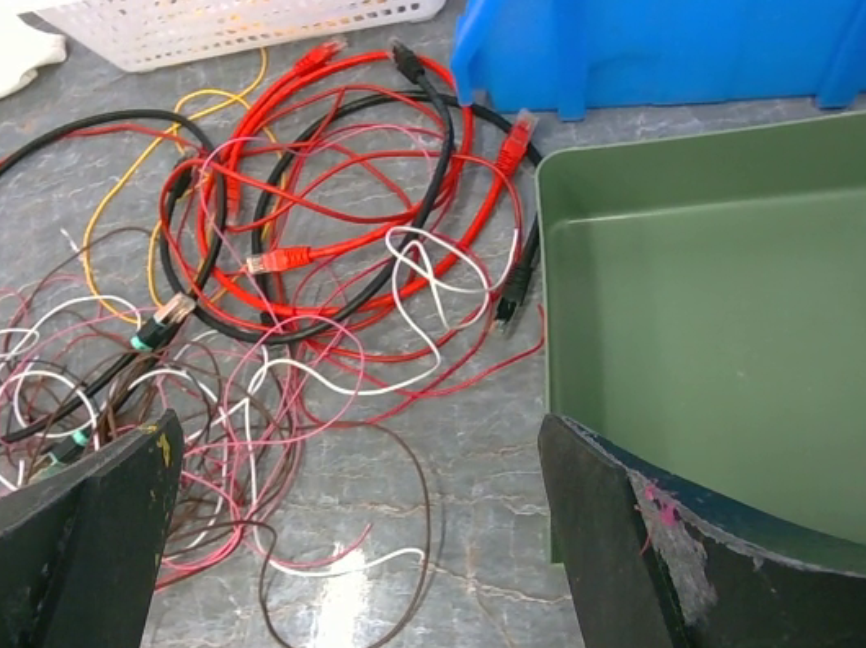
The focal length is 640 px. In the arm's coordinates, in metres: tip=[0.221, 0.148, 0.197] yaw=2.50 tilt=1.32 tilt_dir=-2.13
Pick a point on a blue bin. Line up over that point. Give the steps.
Blue bin: pixel (564, 31)
Spot straight below the gripper: (479, 541)
Error right in the picture ≈ 0.074 m
Error up in the picture ≈ 0.241 m
Picture right, in the arm's axes = (cos(yaw), sin(yaw)) = (cos(2.50), sin(2.50)) = (-0.801, 0.598)
Picture up, in the arm's axes = (-sin(yaw), cos(yaw)) = (-0.598, -0.801)
Move = error right · picture right + error up · picture up = 0.074 · (-0.801, 0.598) + 0.241 · (-0.598, -0.801) = (-0.203, -0.149) m
Target = tip + move = (0.221, 0.148) + (-0.203, -0.149) = (0.018, -0.001) m
Distance to move = √((-0.203)² + (-0.149)²) = 0.252 m
Already lined up (within 0.02 m)? 0.252 ≥ 0.02, so no
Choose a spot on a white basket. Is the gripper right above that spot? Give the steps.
White basket: pixel (147, 15)
Spot straight below the gripper: (479, 541)
Error right in the picture ≈ -0.193 m
Error up in the picture ≈ 0.355 m
Picture right, in the arm's axes = (cos(yaw), sin(yaw)) = (cos(2.50), sin(2.50)) = (-0.801, 0.598)
Picture up, in the arm's axes = (-sin(yaw), cos(yaw)) = (-0.598, -0.801)
Move = error right · picture right + error up · picture up = -0.193 · (-0.801, 0.598) + 0.355 · (-0.598, -0.801) = (-0.058, -0.400) m
Target = tip + move = (0.221, 0.148) + (-0.058, -0.400) = (0.163, -0.252) m
Distance to move = √((-0.058)² + (-0.400)²) = 0.404 m
Lined up (within 0.02 m)? 0.404 ≥ 0.02, so no
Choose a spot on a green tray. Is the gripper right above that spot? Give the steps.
Green tray: pixel (721, 261)
Spot straight below the gripper: (479, 541)
Error right in the picture ≈ 0.135 m
Error up in the picture ≈ 0.131 m
Picture right, in the arm's axes = (cos(yaw), sin(yaw)) = (cos(2.50), sin(2.50)) = (-0.801, 0.598)
Picture up, in the arm's axes = (-sin(yaw), cos(yaw)) = (-0.598, -0.801)
Move = error right · picture right + error up · picture up = 0.135 · (-0.801, 0.598) + 0.131 · (-0.598, -0.801) = (-0.186, -0.024) m
Target = tip + move = (0.221, 0.148) + (-0.186, -0.024) = (0.035, 0.124) m
Distance to move = √((-0.186)² + (-0.024)²) = 0.188 m
Lined up (within 0.02 m)? 0.188 ≥ 0.02, so no
